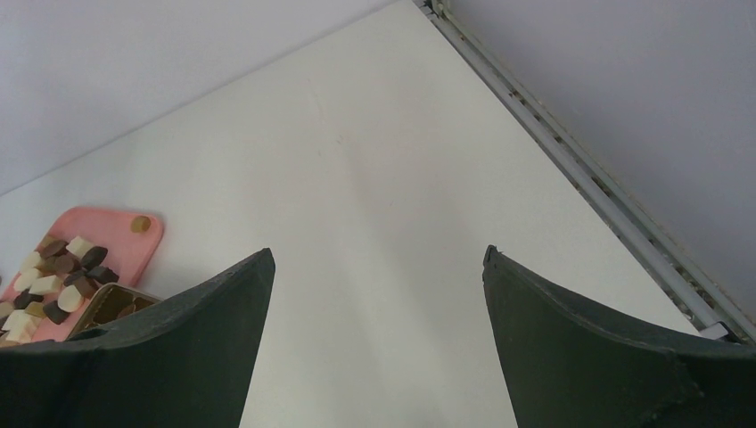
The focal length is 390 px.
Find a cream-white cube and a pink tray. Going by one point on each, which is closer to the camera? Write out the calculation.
Cream-white cube: at (45, 285), depth ≈ 52.3 cm
Pink tray: at (101, 225), depth ≈ 57.6 cm
Comparison: 52.3 < 57.6
Answer: cream-white cube
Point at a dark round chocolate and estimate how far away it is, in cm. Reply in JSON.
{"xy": [95, 254], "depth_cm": 53.4}
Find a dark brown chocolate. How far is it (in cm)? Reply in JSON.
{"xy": [56, 314], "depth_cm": 49.1}
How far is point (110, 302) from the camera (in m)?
0.44
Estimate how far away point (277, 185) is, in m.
0.52
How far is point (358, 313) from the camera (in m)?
0.40
